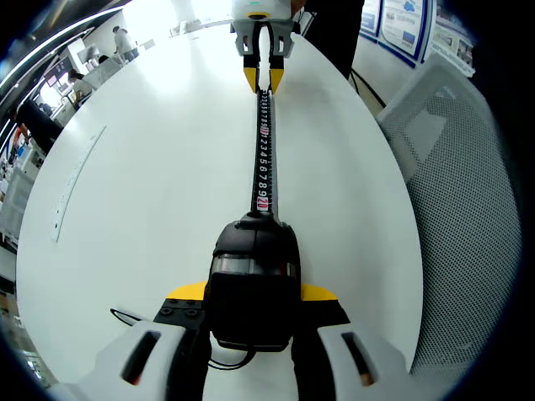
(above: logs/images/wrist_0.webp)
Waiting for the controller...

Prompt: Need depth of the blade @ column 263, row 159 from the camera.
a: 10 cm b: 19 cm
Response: b

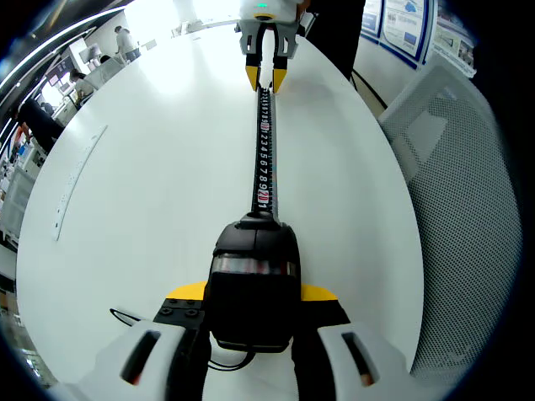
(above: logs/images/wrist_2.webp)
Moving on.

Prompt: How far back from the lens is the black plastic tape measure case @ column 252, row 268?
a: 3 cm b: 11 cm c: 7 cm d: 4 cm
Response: c

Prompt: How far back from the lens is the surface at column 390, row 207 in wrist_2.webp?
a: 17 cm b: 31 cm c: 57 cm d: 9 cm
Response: a

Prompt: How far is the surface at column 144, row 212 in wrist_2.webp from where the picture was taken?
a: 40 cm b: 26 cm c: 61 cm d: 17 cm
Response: d

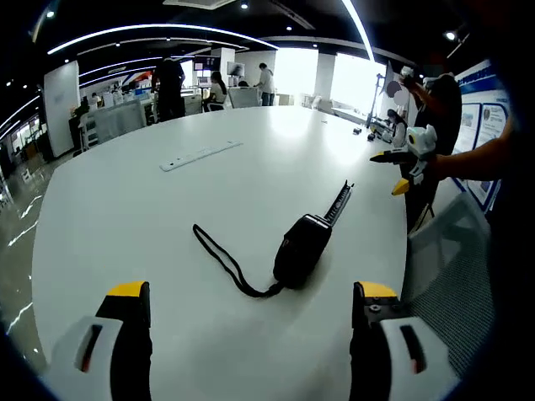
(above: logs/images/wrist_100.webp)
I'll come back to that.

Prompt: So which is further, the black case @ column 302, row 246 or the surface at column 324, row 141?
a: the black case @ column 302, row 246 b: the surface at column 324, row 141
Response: b

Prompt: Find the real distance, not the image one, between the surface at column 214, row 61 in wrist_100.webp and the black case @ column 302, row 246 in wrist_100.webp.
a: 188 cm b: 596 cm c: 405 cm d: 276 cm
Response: c

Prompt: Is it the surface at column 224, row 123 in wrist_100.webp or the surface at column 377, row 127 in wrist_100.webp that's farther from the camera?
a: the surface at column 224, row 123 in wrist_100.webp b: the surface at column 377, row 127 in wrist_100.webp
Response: b

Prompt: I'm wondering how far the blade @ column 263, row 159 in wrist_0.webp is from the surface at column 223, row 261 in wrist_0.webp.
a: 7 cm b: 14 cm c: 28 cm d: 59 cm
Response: b

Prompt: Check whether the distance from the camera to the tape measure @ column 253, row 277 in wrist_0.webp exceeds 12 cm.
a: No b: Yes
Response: a

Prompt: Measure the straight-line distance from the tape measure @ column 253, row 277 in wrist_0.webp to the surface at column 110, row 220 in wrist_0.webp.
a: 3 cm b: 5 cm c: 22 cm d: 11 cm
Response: c

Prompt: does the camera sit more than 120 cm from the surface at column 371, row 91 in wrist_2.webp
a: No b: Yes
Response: b

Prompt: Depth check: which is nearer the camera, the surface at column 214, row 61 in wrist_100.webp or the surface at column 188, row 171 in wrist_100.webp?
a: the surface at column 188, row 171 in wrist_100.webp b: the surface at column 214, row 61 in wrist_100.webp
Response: a

